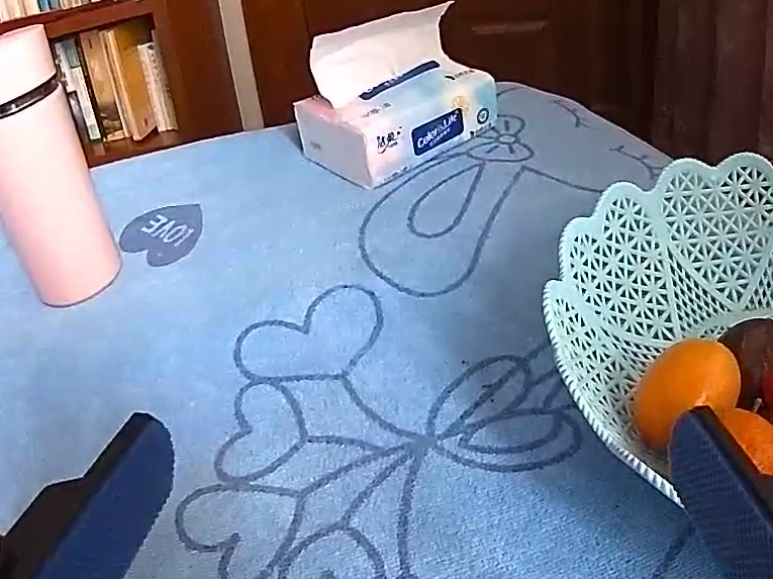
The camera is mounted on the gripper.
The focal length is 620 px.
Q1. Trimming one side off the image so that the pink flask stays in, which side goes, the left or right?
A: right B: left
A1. A

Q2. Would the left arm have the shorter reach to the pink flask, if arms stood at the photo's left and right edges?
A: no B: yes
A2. B

